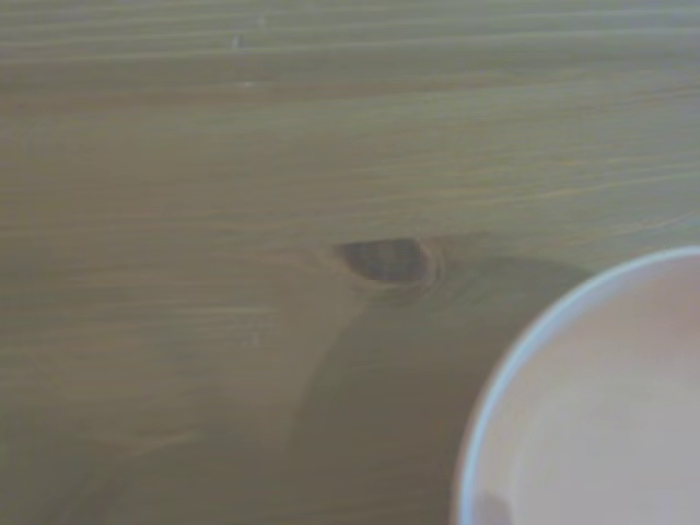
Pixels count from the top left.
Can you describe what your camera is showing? I see a wooden surface with a dark knot near the middle and part of a pale, round dish in the lower right corner.
Where along the depth axis is the dark knot at pixel (382, 260), counting from the camera? That's 201 millimetres.
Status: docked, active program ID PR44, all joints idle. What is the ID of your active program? The active program ID is PR44.
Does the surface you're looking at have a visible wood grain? Yes, it does.
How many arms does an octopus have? An octopus has eight arms.
What depth does the camera see the spot at pixel (104, 211) at? It's roughly 198 millimetres from the lens.
